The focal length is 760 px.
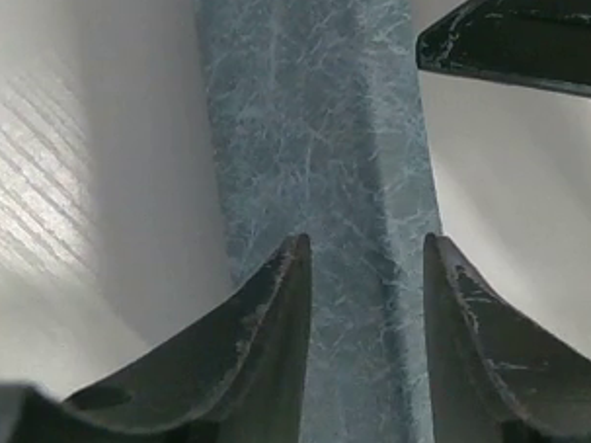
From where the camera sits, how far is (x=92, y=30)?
204 millimetres

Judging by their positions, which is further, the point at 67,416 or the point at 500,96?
the point at 500,96

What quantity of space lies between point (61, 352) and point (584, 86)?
0.165m

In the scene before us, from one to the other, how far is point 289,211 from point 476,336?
3.53 inches

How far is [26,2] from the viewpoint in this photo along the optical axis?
0.639ft

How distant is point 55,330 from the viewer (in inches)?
7.74

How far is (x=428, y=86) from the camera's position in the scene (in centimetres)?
27.6

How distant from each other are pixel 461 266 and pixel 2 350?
0.386ft

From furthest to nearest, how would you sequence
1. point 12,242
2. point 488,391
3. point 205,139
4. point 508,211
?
point 508,211, point 205,139, point 12,242, point 488,391

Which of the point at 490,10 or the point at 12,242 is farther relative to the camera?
the point at 490,10

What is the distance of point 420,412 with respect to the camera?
0.524 feet

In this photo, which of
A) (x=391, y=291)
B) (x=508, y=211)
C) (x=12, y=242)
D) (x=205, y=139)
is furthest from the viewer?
(x=508, y=211)

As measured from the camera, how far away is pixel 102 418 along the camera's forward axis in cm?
7.0

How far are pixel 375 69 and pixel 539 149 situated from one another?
0.183m

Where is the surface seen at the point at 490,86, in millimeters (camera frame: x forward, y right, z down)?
(297, 78, -55)

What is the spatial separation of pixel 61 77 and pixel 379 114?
0.091 metres

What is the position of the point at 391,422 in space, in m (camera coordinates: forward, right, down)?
(0.160, 0.020, 0.041)

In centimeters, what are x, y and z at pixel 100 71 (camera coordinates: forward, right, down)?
(20.5, -5.2, -4.0)

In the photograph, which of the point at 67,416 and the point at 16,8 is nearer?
the point at 67,416

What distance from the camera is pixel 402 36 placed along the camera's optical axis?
15.7 centimetres

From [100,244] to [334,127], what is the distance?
7.7cm

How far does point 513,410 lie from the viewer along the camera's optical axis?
0.214ft

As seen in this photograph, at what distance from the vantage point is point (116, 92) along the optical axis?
20.8 centimetres
